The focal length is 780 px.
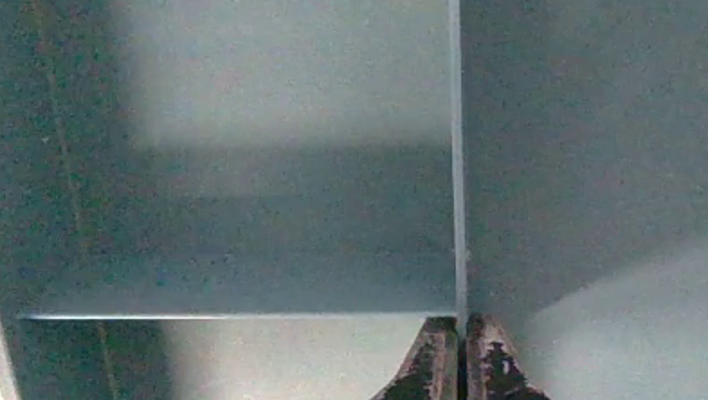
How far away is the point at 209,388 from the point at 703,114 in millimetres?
117

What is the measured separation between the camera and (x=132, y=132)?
0.154 meters

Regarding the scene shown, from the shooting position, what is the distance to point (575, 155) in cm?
14.5

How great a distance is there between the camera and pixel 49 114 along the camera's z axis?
15.3 centimetres

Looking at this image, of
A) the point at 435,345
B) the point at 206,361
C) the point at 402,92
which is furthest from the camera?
the point at 206,361

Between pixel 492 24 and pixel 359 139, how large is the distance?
0.033 meters

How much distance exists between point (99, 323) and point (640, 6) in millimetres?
125

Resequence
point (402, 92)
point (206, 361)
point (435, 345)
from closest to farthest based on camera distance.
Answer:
1. point (435, 345)
2. point (402, 92)
3. point (206, 361)

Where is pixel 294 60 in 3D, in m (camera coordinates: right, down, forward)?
(-0.010, -0.025, 0.147)

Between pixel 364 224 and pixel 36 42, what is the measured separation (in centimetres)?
6.8

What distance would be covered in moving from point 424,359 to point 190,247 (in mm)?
64

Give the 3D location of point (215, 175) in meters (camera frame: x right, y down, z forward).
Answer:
(-0.026, -0.004, 0.155)

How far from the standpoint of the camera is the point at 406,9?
14.2 cm

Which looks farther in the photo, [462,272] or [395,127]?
[395,127]

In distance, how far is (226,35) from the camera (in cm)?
14.7

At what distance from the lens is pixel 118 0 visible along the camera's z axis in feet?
0.485

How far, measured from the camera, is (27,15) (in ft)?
0.485

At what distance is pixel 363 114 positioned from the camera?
148mm

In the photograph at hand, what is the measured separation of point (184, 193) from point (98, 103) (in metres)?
0.023

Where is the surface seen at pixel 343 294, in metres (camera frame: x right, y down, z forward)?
(-0.002, 0.017, 0.141)

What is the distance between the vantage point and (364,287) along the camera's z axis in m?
0.142

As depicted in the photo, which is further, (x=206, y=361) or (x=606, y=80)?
(x=206, y=361)

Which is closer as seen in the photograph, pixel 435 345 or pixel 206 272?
pixel 435 345
